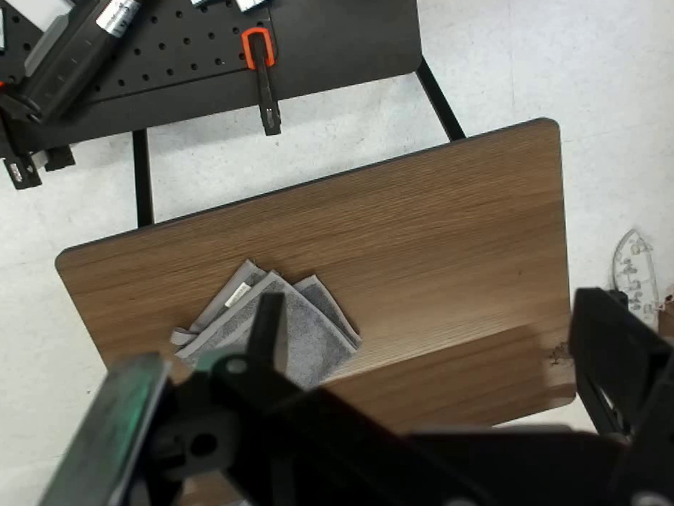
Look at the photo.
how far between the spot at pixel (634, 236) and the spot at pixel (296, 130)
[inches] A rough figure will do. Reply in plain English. 39 inches or so.
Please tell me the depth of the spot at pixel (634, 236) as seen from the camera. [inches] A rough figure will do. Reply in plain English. Roughly 58 inches.
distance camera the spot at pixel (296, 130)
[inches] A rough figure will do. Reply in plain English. About 52 inches.
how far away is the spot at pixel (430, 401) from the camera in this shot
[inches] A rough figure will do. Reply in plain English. Approximately 31 inches.
